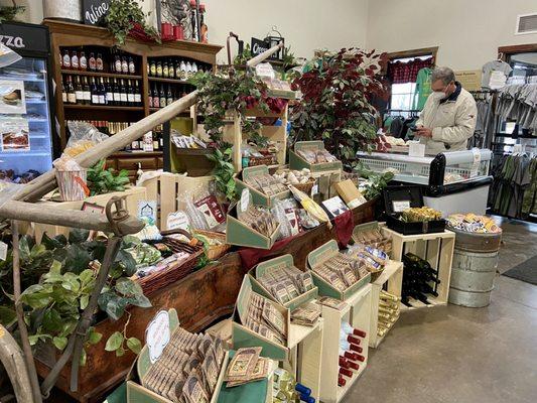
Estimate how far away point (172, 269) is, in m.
1.727
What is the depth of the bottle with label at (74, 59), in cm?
455.9
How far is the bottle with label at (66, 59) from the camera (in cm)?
447.7
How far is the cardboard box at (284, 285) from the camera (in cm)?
211.0
